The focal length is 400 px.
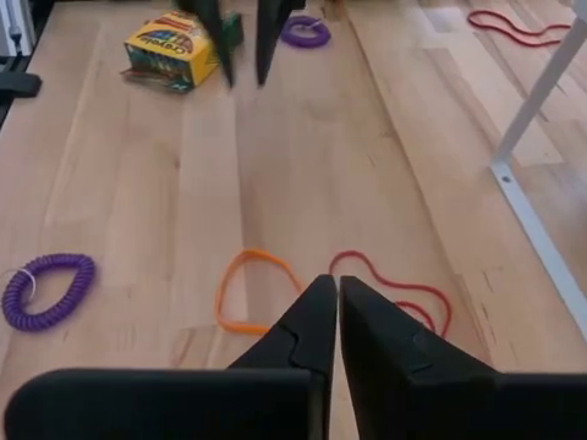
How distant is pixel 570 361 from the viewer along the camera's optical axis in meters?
0.232

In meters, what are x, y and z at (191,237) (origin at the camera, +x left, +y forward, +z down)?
(0.071, 0.280, 0.012)

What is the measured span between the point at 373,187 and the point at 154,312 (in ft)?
0.591

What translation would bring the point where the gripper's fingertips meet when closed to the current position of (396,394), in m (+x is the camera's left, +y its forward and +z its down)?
(-0.002, -0.050, 0.007)

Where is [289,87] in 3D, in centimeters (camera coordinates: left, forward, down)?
(0.4, 38.0, -12.6)

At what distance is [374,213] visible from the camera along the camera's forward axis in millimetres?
294

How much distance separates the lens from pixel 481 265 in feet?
0.884

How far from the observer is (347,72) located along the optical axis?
396 millimetres

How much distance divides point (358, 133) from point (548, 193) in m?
0.159

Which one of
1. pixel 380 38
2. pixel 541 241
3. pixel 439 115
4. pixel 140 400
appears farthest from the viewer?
pixel 380 38

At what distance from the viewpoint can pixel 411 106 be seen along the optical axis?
1.207 feet

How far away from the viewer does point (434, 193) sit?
306 mm

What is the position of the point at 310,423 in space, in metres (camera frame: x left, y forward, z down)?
(-0.002, 0.036, 0.018)

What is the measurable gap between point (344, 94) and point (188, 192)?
17.6cm

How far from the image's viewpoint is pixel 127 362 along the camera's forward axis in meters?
0.229

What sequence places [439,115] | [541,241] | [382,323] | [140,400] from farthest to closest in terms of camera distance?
[439,115] → [541,241] → [382,323] → [140,400]

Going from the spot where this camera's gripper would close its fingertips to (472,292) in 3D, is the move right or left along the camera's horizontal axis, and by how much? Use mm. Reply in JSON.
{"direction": "right", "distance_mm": 104}

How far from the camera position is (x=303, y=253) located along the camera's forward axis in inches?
10.77

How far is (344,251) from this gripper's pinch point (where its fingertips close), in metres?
0.168

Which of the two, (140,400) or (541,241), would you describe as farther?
(541,241)

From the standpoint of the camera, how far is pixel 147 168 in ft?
1.039

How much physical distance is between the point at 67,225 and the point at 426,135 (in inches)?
11.54

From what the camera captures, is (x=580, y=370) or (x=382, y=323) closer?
(x=382, y=323)

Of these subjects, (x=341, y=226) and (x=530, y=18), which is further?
(x=530, y=18)

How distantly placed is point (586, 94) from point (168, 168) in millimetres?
405

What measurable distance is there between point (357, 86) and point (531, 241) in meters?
0.209

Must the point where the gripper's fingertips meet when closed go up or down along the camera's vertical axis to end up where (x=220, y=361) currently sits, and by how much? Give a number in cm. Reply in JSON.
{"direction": "down", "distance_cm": 6.2}
